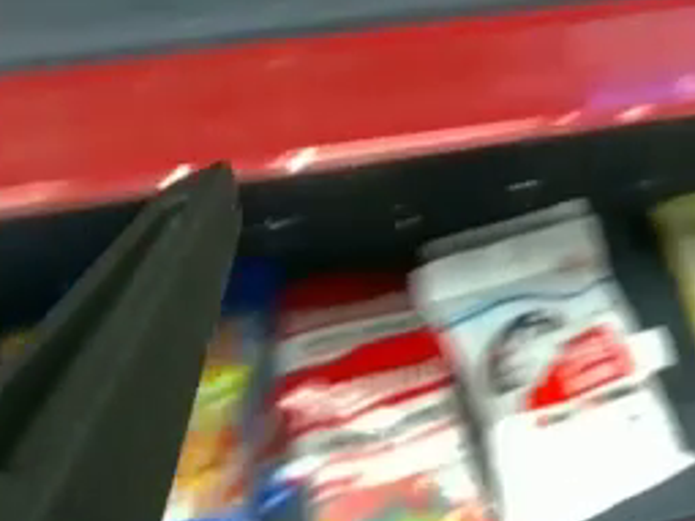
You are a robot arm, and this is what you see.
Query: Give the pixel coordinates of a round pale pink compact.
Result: can't see any round pale pink compact
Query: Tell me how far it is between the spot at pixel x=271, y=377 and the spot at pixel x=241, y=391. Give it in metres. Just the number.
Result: 0.025
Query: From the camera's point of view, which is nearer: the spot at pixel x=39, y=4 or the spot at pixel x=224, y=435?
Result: spot at pixel x=39, y=4
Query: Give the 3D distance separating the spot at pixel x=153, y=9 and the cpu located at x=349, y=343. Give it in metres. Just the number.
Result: can't see any cpu
